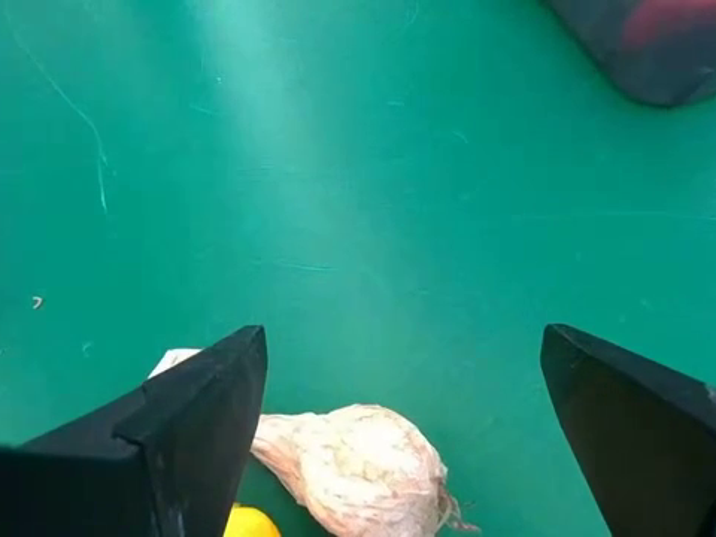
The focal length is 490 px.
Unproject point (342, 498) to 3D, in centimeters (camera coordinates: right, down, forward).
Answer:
(-0.4, 6.3, 13.2)

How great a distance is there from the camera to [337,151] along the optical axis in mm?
226

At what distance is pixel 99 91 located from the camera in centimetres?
23.6

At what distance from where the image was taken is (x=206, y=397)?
0.07m

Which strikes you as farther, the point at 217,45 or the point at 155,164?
the point at 217,45

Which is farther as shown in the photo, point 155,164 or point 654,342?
point 155,164

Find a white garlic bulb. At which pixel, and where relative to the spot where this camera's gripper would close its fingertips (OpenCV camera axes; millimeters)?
(354,466), offset (-11, 36, 26)

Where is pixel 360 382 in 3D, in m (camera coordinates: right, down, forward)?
(0.001, 0.043, 0.183)

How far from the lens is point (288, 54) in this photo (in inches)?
9.85

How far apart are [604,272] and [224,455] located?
0.590 feet

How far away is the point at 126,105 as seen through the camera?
23.3 centimetres

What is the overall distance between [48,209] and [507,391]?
8.08 inches

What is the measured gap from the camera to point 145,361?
0.600ft

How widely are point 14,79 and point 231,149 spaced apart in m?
0.12

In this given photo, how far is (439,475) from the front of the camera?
0.14 m

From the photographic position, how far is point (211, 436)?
0.07 metres

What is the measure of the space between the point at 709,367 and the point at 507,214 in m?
0.10
